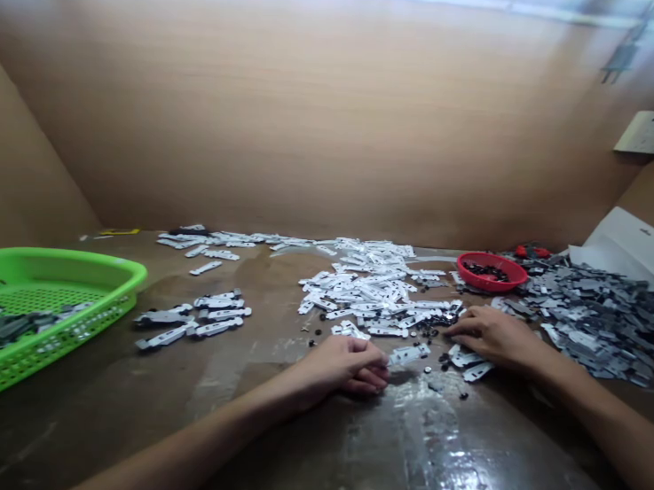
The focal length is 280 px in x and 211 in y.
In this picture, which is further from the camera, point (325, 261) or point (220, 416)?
point (325, 261)

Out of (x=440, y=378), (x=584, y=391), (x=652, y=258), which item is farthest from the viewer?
(x=652, y=258)

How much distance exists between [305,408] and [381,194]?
0.527 meters

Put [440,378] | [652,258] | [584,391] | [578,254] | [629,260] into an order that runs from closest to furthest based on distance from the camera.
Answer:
1. [584,391]
2. [440,378]
3. [652,258]
4. [629,260]
5. [578,254]

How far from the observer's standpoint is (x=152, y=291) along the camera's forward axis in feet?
1.771

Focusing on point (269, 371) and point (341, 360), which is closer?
point (341, 360)

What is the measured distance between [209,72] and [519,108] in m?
0.552

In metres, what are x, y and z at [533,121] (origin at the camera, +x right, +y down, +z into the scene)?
(0.391, -0.315, 0.474)

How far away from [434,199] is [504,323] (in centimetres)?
40.0

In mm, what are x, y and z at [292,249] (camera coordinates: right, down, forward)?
(-76, 16, 683)

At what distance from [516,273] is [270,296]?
0.491m

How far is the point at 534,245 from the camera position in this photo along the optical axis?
61.6 cm

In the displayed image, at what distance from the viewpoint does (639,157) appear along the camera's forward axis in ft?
1.529

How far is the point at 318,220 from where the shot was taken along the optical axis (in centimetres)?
69.7

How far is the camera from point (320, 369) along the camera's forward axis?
0.272 metres

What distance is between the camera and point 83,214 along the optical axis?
75.4 cm

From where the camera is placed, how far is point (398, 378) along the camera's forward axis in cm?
34.5

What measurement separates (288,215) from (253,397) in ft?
1.724

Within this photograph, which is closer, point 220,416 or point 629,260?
point 220,416

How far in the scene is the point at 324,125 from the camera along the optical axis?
22.33 inches

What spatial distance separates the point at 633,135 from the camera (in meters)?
0.429

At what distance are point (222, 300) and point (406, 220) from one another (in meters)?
0.440

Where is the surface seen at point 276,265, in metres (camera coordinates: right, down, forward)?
(-0.101, 0.057, 0.613)
